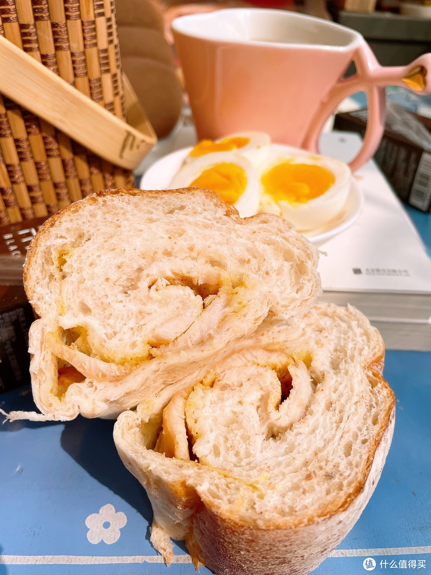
estimated width of the halved boiled egg located at column 304, row 187 ... 44 mm
the runny egg yolk located at column 296, row 181 long side ... 36 mm
measured depth of the halved boiled egg located at column 304, row 187 ... 249 mm
the runny egg yolk located at column 296, row 181 or the savory bread roll located at column 152, row 294 farther away ... The runny egg yolk
